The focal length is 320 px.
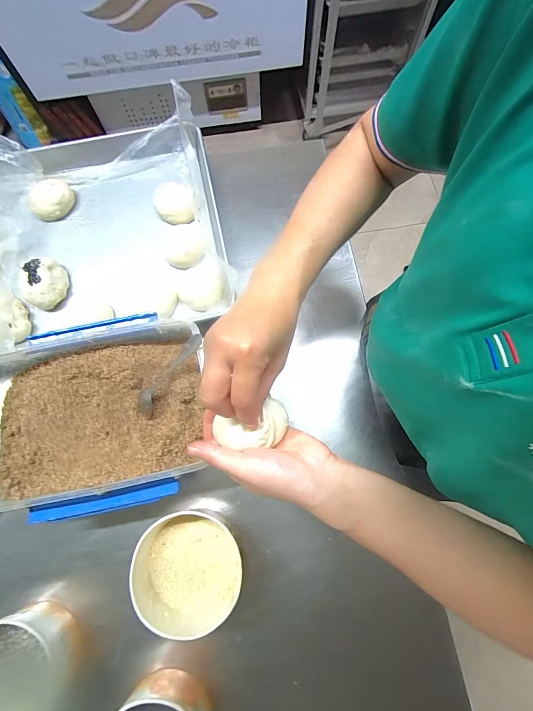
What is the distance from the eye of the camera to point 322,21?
1.132 metres

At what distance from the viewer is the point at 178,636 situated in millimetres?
361

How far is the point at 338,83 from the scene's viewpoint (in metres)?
1.351

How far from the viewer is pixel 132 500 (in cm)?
39.7

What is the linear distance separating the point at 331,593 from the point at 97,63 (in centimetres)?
195.3

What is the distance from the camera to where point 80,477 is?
0.414 meters

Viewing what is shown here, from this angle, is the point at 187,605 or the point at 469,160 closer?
the point at 469,160

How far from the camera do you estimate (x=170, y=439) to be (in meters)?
0.422

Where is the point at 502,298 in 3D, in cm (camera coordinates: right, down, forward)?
(13.4, -3.2, 18.1)

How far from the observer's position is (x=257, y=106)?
5.031 feet

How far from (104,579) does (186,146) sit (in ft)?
2.364

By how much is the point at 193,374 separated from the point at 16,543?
13.47 inches

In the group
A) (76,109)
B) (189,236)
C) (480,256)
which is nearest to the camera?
(480,256)

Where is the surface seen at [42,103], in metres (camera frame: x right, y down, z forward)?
(-1.029, -1.159, 1.471)

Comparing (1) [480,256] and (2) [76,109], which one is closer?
(1) [480,256]

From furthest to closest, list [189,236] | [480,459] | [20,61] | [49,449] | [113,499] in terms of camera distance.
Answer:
[20,61] → [189,236] → [49,449] → [113,499] → [480,459]

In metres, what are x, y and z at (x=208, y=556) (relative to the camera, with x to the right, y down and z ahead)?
(-0.077, 0.265, 0.422)

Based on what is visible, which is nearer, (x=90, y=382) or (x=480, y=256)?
(x=480, y=256)

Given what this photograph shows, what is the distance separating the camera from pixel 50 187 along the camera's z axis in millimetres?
580

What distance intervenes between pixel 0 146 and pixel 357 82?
4.690 feet

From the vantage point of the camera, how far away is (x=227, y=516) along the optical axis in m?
0.453

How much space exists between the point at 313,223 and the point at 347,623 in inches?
19.73

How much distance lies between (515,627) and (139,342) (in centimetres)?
48.2
